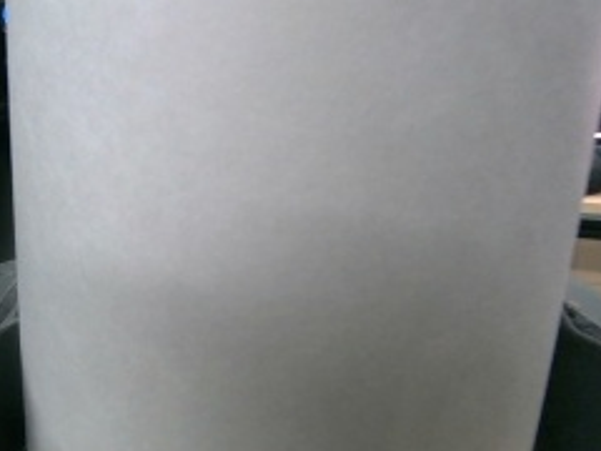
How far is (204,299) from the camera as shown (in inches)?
1.96

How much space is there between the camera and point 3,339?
0.224 feet

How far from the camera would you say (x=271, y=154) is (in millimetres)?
47

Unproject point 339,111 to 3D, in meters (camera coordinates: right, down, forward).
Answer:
(0.003, -0.009, 0.047)

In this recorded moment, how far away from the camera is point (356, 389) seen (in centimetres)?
5.3

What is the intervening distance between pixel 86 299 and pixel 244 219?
0.76 inches

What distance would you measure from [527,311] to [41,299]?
0.05 metres

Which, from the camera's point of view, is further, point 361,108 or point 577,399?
point 577,399

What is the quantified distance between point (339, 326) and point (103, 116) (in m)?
0.03

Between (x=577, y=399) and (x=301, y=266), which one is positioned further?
(x=577, y=399)

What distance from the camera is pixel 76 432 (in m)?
0.06

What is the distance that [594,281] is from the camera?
1.45 m

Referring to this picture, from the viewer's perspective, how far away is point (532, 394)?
6.6cm

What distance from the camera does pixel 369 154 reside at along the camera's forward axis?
0.05 m

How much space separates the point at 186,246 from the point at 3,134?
1.35 metres

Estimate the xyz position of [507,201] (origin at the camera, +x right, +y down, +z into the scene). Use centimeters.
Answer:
(1.9, -0.2, 5.4)

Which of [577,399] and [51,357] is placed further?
[577,399]

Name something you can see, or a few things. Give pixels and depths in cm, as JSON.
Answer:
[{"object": "top cup", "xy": [304, 266], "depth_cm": 4.9}]
